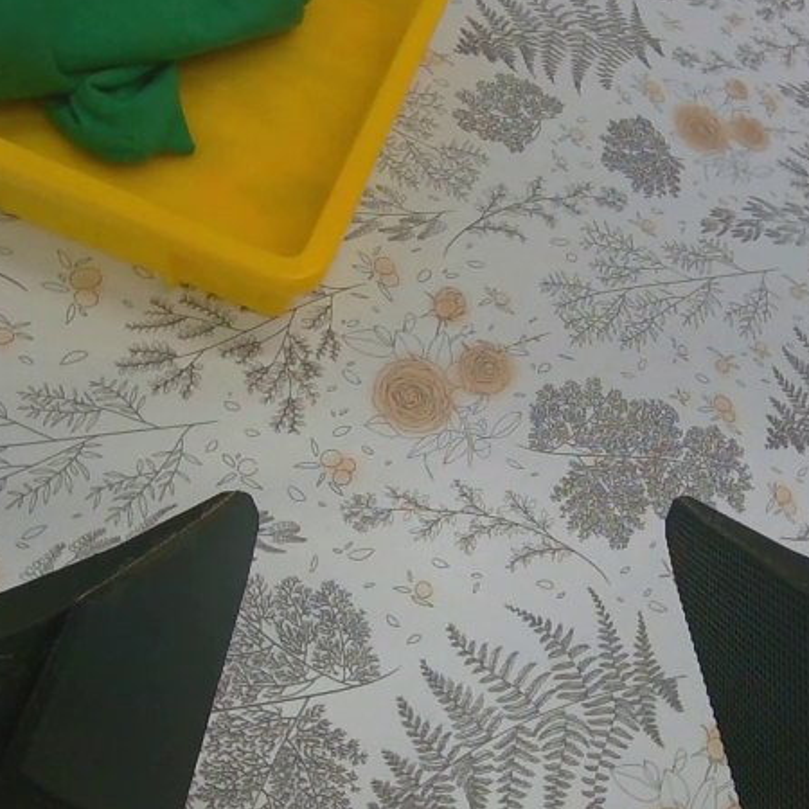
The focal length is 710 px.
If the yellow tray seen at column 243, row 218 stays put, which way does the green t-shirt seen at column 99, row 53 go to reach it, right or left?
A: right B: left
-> A
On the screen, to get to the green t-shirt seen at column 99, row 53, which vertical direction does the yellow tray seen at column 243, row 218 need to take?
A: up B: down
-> A
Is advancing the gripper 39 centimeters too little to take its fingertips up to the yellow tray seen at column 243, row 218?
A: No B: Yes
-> A
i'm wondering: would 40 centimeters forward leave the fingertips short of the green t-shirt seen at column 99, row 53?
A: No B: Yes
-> A
